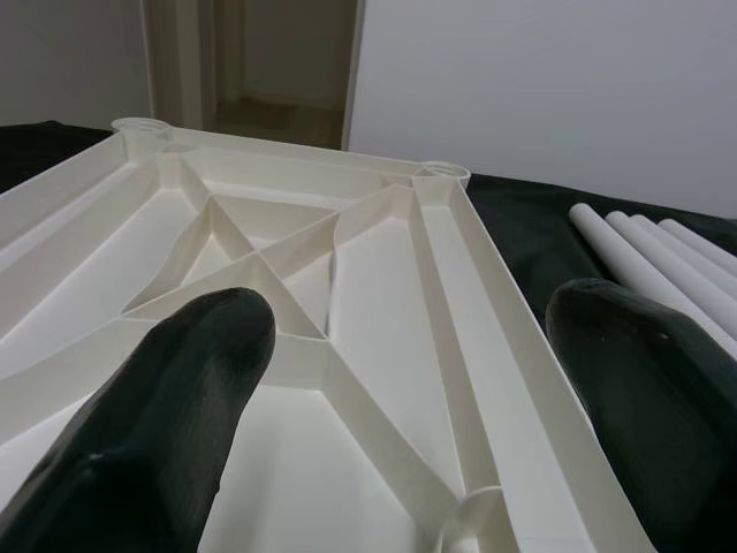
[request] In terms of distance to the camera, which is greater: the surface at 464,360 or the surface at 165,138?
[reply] the surface at 165,138
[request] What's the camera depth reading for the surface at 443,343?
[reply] 238 millimeters
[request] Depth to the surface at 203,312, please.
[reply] 80 millimeters
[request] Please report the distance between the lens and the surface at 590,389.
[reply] 87 millimeters
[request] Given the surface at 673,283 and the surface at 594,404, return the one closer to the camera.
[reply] the surface at 594,404
